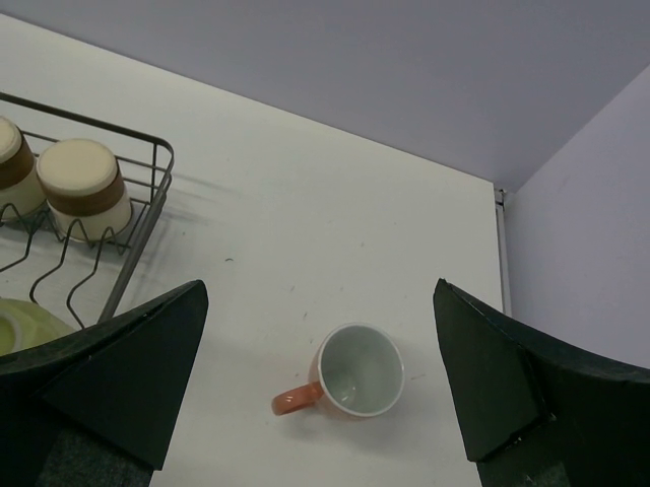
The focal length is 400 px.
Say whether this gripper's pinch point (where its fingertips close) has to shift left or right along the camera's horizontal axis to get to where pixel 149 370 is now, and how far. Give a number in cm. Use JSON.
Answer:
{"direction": "left", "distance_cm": 4.4}

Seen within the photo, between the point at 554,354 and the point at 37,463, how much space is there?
98 mm

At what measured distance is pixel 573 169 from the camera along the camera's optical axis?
567 mm

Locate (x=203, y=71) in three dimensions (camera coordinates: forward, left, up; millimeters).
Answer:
(598, 197, 257)

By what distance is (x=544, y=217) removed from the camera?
599mm

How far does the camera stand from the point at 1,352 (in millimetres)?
252

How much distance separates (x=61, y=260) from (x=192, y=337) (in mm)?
374

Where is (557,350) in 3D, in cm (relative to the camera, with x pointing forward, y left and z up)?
(8.4, -4.7, -2.3)

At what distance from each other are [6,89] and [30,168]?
0.225 meters

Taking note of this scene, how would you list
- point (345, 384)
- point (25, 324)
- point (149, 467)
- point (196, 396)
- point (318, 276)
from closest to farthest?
point (149, 467) < point (25, 324) < point (196, 396) < point (345, 384) < point (318, 276)

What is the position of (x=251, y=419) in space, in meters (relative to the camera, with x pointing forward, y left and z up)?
(0.395, 0.082, -0.178)

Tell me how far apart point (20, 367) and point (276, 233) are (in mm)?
446

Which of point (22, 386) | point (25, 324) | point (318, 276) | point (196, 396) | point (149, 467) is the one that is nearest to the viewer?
point (22, 386)

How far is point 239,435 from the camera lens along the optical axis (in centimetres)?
38.5

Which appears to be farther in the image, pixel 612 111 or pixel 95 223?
pixel 612 111

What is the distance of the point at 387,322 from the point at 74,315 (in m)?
0.342

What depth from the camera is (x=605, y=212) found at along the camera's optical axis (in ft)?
1.598

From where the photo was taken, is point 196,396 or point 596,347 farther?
point 596,347

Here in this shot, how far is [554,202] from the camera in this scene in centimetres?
59.0

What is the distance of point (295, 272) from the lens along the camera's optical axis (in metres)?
0.493

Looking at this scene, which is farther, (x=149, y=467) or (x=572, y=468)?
(x=149, y=467)

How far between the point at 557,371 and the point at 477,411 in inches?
1.69

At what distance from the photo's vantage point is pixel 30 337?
263 mm

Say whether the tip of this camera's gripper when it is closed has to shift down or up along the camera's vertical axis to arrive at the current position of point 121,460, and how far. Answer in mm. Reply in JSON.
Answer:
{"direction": "down", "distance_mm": 33}

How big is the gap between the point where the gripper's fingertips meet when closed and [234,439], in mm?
305

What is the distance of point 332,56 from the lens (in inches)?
21.32

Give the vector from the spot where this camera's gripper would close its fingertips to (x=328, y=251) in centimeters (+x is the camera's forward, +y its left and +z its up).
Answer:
(37.2, 0.1, 0.6)
